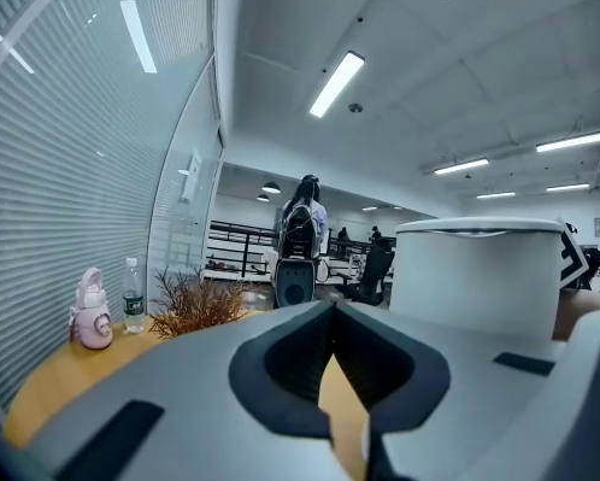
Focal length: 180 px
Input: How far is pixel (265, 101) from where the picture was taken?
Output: 289 cm.
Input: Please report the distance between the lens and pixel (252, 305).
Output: 256 cm.
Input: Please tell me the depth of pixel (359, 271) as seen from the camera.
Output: 349 cm.
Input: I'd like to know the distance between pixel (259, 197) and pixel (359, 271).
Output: 323 cm.
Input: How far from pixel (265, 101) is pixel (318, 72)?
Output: 122 cm.
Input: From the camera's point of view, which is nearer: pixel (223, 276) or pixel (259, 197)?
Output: Pixel (223, 276).
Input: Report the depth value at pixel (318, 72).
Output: 212 cm.
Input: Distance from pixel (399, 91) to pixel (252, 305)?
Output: 407 cm.
